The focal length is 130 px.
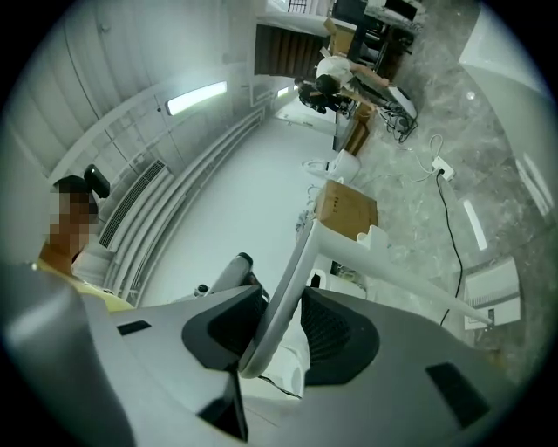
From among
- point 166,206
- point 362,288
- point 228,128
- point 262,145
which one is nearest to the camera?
point 362,288

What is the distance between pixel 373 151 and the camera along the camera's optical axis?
1.578 m

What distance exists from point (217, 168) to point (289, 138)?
189.7cm

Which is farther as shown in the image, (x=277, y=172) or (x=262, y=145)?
(x=262, y=145)

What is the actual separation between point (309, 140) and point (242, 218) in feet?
8.753

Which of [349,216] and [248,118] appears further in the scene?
[248,118]

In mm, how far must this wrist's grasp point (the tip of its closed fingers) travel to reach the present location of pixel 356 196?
1444

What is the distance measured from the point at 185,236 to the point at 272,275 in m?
1.421

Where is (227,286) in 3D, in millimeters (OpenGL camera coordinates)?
(-67, -83, -155)

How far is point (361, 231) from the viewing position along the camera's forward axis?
112.3cm

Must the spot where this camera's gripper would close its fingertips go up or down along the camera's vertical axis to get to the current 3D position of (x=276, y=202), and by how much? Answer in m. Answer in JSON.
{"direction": "up", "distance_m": 0.367}

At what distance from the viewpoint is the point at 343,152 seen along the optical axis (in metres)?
1.937

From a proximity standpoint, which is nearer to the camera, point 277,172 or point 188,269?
point 188,269

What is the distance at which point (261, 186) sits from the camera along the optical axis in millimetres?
2219

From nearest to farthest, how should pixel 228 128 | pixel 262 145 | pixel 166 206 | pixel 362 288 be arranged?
pixel 362 288
pixel 166 206
pixel 228 128
pixel 262 145

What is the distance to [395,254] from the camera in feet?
2.734

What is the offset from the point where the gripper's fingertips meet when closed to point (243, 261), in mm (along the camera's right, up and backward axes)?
(-41, 1, -64)

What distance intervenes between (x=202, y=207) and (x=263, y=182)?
111.9 centimetres

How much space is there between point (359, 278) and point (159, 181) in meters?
2.692

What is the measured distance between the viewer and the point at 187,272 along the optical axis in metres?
1.535

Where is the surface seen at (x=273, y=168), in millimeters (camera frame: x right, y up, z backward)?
(-119, 1050, -2432)

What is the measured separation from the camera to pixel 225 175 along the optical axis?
2.269 metres

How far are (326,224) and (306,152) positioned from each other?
2280 millimetres

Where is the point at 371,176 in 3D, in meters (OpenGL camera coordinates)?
(1.245, 0.618, -1.517)

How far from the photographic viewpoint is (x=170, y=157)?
5.014ft

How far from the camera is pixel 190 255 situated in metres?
1.640

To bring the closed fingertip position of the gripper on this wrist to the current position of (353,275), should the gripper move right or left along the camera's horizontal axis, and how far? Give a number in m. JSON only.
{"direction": "right", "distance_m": 0.835}
